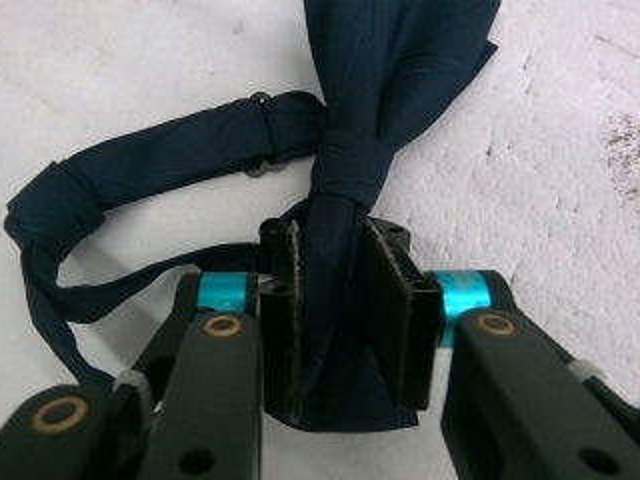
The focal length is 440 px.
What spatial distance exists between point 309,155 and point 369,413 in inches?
2.64

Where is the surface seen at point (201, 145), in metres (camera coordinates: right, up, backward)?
(-0.032, 0.026, -0.116)

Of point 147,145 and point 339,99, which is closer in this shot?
point 339,99

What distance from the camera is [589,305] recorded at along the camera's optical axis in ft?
0.359

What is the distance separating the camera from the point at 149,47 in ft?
0.422

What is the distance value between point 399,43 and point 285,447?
98 millimetres

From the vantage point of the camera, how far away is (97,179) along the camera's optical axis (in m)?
0.098

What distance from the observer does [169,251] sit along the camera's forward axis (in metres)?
0.117

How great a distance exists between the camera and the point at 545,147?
0.383 feet

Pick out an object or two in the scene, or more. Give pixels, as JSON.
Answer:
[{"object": "dark navy bow tie", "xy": [165, 151]}]

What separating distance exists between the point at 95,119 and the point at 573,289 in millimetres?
139

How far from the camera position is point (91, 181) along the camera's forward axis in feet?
0.317

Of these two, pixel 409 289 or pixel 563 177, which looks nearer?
pixel 409 289

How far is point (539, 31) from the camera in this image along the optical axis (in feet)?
0.403

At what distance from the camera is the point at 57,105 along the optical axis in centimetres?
12.7

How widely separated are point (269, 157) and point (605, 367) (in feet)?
0.316

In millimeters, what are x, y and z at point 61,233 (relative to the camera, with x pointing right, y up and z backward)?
(-59, 2, -95)

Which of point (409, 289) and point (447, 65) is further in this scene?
point (447, 65)
